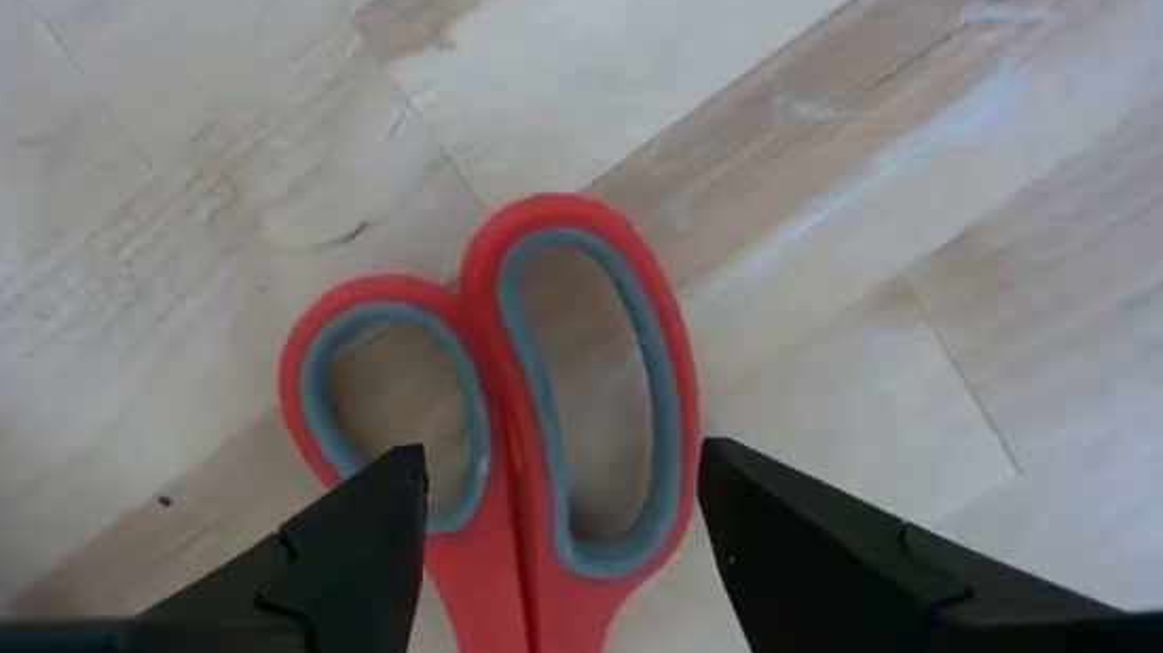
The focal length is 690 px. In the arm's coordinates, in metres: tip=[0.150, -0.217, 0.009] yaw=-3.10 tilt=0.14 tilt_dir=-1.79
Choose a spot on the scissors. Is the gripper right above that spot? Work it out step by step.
Scissors: pixel (536, 586)
Spot straight below the gripper: (554, 446)
Error right in the image: about -0.003 m
Error up in the image: about -0.027 m
Image right, in the arm's axes = (cos(yaw), sin(yaw)) = (cos(-3.10), sin(-3.10)) = (-0.999, -0.042)
Image up, in the arm's axes = (-sin(yaw), cos(yaw)) = (0.042, -0.999)
Move = error right * image right + error up * image up = -0.003 * (-0.999, -0.042) + (-0.027) * (0.042, -0.999) = (0.002, 0.027) m
Target = tip + move = (0.150, -0.217) + (0.002, 0.027) = (0.152, -0.190) m
Length of the move = sqrt(0.002^2 + 0.027^2) = 0.027 m
Lined up (within 0.02 m)? 0.027 >= 0.02, so no
